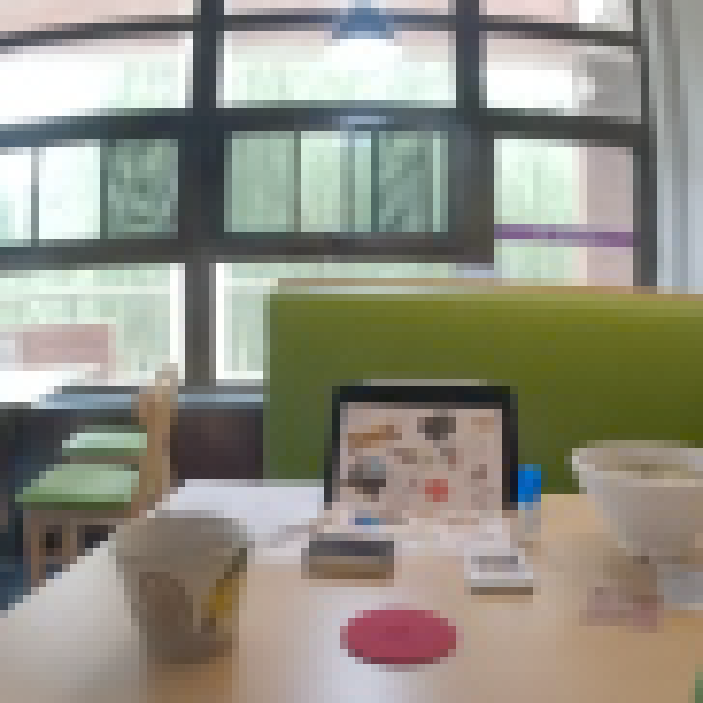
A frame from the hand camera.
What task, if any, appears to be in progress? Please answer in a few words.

No clear task is visible

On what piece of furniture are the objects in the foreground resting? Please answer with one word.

Table

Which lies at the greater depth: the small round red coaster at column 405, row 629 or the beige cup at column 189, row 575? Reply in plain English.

I'd go with the small round red coaster.

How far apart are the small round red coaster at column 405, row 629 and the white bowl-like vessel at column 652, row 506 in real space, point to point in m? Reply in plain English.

They're about 0.26 m apart.

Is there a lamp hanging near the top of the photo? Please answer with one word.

Yes

